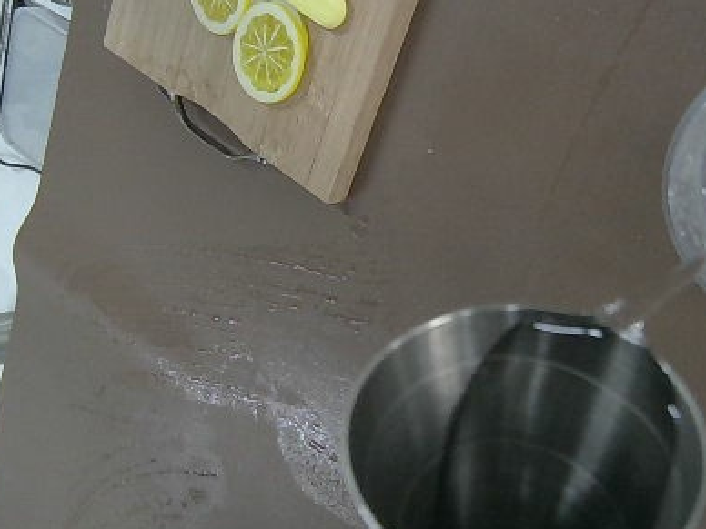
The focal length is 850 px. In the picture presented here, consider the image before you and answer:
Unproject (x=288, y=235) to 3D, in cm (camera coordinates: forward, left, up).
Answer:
(55.3, 4.1, 1.9)

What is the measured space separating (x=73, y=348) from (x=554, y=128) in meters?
0.482

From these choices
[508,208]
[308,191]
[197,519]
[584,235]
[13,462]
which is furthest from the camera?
[13,462]

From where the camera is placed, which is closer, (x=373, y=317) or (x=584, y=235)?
(x=584, y=235)

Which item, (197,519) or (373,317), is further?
(197,519)

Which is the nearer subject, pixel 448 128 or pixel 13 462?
pixel 448 128

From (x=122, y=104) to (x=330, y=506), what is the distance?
32.8 cm

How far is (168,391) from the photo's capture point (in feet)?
2.168

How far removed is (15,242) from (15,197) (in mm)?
218

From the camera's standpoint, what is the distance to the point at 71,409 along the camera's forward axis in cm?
75.4

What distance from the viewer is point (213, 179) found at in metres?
0.591

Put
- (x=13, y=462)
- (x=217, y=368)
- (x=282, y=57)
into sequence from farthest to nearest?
(x=13, y=462)
(x=217, y=368)
(x=282, y=57)

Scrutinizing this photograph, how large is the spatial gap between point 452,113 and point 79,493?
509 mm

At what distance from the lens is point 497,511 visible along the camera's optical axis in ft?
0.579

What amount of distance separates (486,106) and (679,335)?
15.4cm

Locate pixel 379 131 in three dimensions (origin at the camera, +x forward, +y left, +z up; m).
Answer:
(0.491, -0.015, 0.077)

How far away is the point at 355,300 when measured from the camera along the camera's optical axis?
1.714 ft

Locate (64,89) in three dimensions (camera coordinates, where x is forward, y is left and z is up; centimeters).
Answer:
(69.1, 22.6, 13.8)

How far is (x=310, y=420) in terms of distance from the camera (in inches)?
22.23

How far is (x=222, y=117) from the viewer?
0.550 meters

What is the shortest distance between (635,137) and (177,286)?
1.204 ft

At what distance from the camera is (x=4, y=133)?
0.906 metres

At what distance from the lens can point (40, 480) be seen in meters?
0.807
